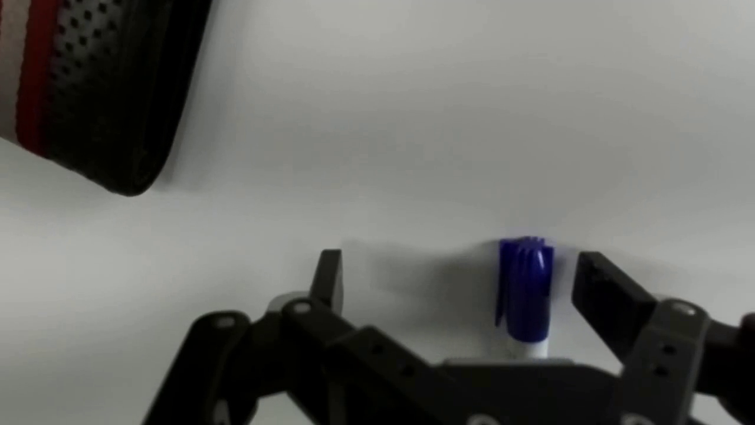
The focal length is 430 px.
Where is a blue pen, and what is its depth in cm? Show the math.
Position in the image: (528, 294)
Opposite edges: (498, 296), (549, 299)
Size in the image = sqrt((549 - 498)^2 + (299 - 296)^2) = 51 px
Real size: about 1.9 cm
Distance = focal length * real size / size in the image = 430 * 1.9 / 51 = 16.0 cm
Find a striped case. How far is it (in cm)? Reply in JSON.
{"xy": [112, 94], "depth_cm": 14.1}
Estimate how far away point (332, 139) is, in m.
0.162
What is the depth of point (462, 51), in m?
0.145
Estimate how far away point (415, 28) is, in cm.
14.4
